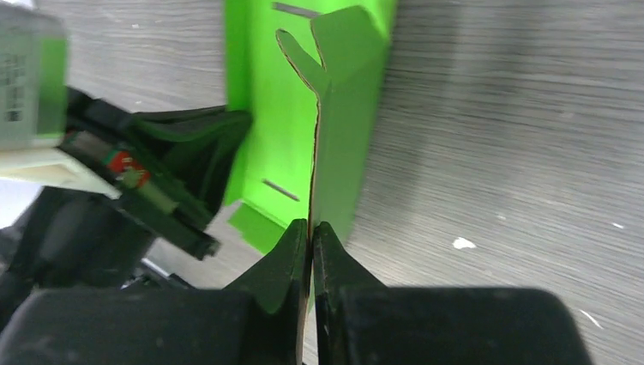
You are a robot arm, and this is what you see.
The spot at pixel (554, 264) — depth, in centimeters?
17.5 cm
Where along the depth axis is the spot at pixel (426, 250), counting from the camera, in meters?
0.216 m
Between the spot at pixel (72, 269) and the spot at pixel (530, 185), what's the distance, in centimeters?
20.5 cm
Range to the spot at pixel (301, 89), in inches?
8.8 in
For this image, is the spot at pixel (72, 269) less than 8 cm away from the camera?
no
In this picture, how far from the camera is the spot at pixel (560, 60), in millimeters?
145 mm
